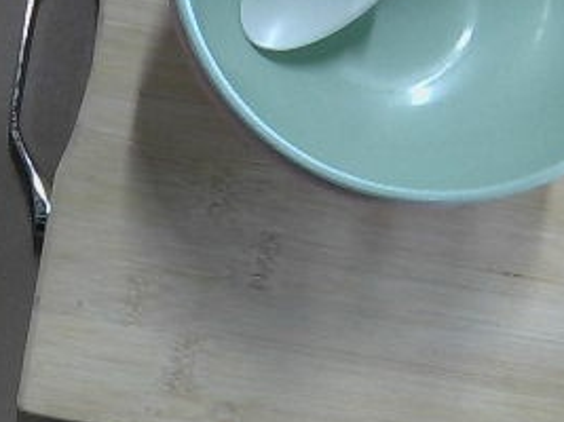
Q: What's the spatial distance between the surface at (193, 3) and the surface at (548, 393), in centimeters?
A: 17.7 cm.
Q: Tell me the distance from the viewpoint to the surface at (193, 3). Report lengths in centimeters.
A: 25.3 cm.
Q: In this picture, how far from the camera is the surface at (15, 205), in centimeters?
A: 31.4 cm.
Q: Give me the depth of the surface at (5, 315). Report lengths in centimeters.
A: 31.1 cm.
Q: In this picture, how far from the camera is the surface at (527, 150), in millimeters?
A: 273 mm.
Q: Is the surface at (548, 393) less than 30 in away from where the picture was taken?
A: Yes.
